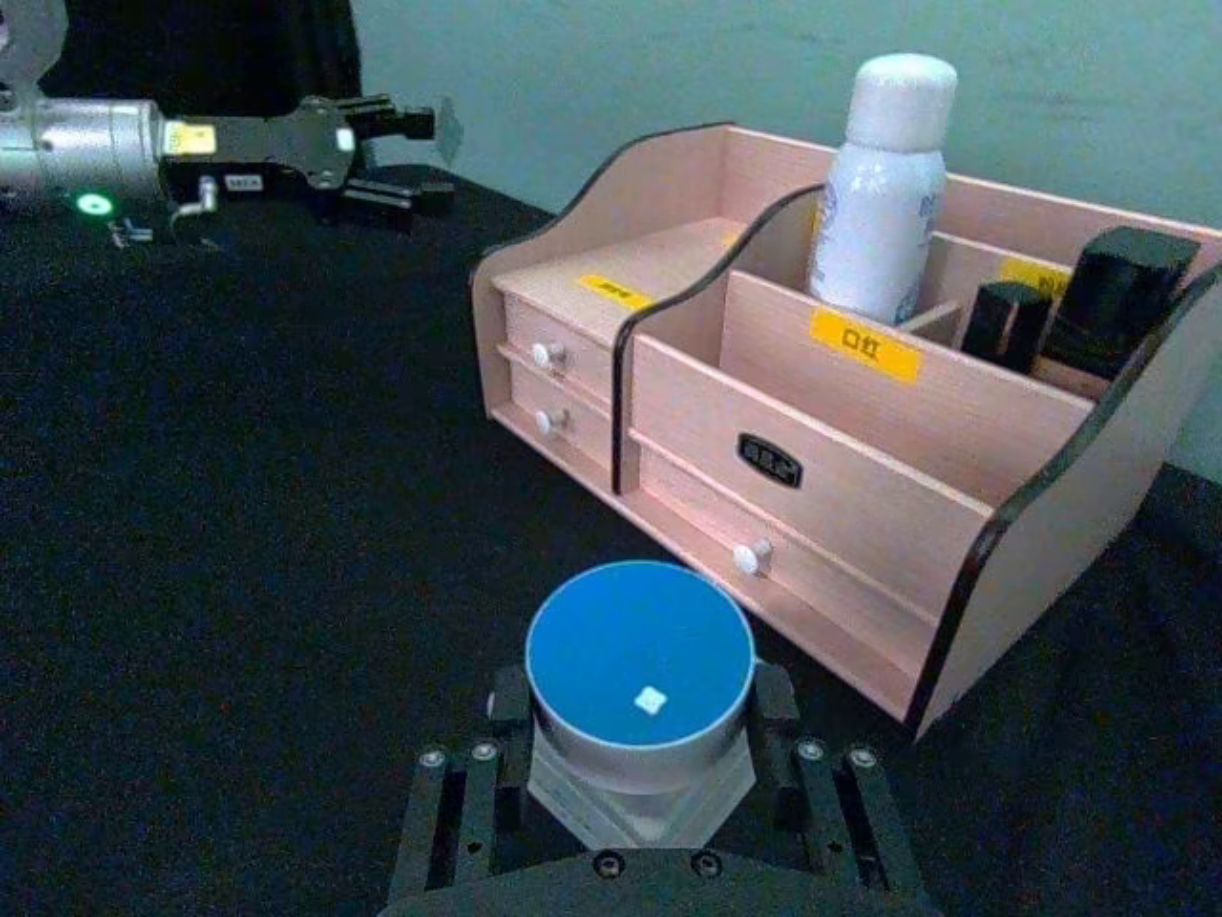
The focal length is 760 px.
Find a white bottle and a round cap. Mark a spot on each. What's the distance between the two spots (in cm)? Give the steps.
White bottle: pixel (888, 170), depth ≈ 27.7 cm
Round cap: pixel (902, 90), depth ≈ 26.4 cm
Difference in the image plane ≈ 2.3 cm
Depth difference = 27.7 − 26.4 = 1.3 cm
Total distance = √(difference in the image plane² + depth difference²) = √(2.3² + 1.3²) = 2.6 cm
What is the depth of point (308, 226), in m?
0.727
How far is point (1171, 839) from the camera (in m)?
0.234
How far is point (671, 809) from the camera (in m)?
0.150
